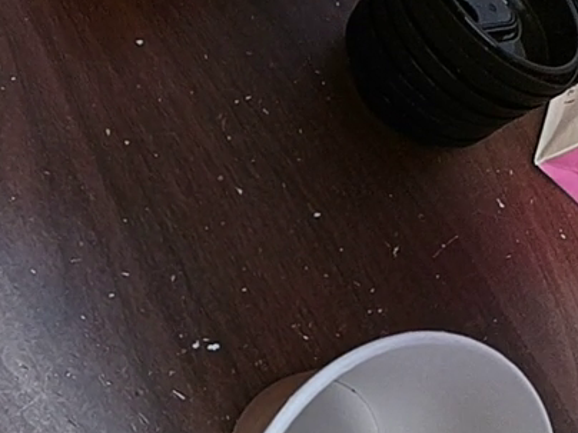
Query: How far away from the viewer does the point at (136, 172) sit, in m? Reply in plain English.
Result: Estimated at 0.196m.
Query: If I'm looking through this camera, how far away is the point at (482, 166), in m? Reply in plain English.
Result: Maybe 0.241m.
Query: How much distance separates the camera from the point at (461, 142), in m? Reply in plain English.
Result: Its depth is about 0.216m.
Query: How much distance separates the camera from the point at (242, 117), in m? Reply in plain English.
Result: The point at (242, 117) sits about 0.214m away.
